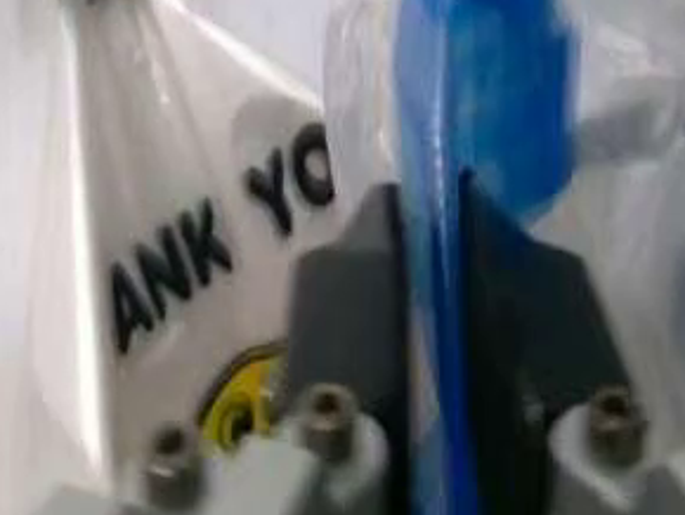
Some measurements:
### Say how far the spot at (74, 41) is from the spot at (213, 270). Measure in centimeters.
11.7

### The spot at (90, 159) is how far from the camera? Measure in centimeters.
36.6

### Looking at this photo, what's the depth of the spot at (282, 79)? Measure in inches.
16.4

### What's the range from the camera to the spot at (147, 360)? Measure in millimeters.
402

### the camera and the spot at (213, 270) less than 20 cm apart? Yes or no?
No

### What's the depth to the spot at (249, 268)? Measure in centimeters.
42.2

